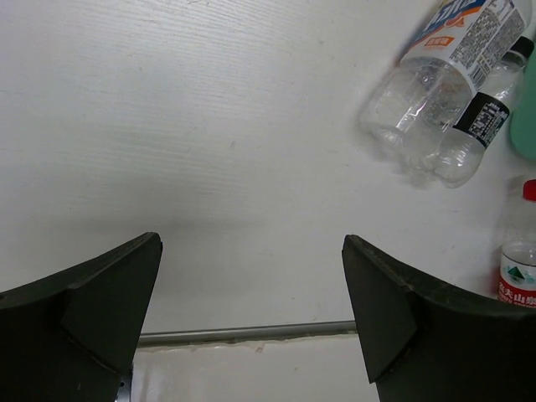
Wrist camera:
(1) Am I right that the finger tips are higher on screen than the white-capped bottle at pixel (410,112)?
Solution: no
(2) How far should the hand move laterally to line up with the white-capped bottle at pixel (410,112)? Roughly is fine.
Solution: 138 mm to the right
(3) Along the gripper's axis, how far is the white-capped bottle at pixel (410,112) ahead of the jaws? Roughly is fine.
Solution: 169 mm
